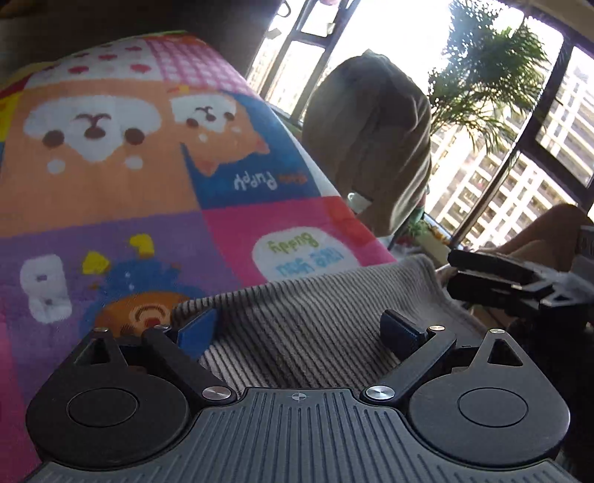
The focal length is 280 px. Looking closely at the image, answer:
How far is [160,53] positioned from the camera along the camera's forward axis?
1.078 feet

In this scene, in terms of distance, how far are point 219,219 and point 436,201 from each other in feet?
6.653

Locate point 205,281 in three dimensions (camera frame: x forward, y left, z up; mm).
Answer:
(215, 74, -28)

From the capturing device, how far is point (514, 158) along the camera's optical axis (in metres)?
1.430

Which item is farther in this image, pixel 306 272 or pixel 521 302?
pixel 306 272

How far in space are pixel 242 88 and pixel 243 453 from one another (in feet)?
1.585

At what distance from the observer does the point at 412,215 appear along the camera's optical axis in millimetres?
1272

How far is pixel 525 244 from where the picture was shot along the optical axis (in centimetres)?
74.5

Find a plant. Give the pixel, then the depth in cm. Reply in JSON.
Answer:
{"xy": [483, 74], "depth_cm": 127.2}

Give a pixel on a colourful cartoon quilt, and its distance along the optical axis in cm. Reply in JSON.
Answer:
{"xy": [111, 178], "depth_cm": 20.3}

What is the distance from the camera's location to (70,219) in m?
0.162

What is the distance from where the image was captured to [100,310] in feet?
0.481

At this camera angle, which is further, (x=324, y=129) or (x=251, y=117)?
(x=324, y=129)

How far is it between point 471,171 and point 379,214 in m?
1.132

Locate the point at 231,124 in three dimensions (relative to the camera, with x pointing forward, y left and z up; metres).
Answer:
(0.343, 0.089, 0.164)

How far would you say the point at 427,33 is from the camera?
153.0 cm

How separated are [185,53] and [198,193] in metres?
0.322

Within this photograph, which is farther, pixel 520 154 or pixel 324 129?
pixel 520 154

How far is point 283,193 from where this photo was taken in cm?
35.6
